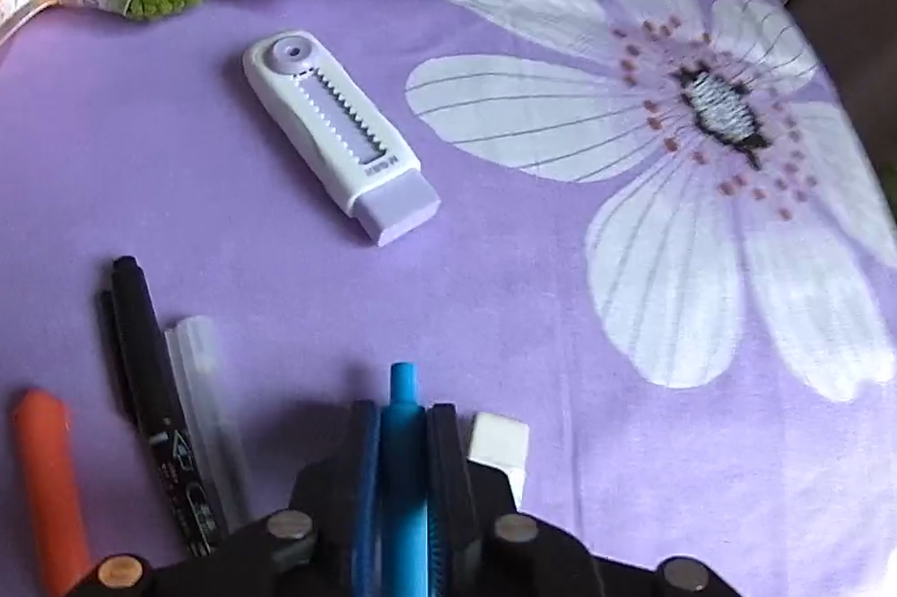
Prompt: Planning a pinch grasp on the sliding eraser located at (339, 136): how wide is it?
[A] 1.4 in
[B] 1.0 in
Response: B

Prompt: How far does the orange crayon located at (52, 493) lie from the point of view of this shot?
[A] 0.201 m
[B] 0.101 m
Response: B

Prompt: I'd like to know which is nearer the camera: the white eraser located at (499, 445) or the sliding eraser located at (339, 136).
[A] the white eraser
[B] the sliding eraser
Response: A

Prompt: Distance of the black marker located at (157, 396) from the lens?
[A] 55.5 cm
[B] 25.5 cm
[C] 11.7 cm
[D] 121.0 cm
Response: C

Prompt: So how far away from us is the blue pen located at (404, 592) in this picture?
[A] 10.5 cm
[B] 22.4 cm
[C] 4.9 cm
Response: A

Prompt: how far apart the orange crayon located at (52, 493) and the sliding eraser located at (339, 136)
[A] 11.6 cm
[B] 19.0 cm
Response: A

